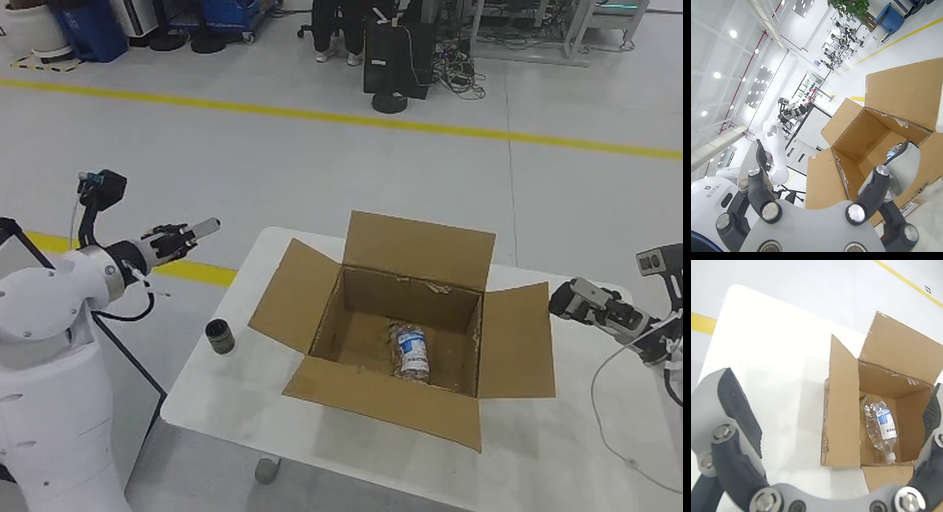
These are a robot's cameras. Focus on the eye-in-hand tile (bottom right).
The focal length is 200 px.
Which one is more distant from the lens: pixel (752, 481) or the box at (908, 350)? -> box at (908, 350)
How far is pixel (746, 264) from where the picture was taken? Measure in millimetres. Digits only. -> 1303
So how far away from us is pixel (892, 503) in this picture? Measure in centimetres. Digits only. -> 6.2
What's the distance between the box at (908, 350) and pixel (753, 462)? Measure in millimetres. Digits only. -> 487
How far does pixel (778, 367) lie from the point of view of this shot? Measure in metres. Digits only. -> 0.529
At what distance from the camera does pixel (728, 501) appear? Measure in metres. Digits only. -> 0.400
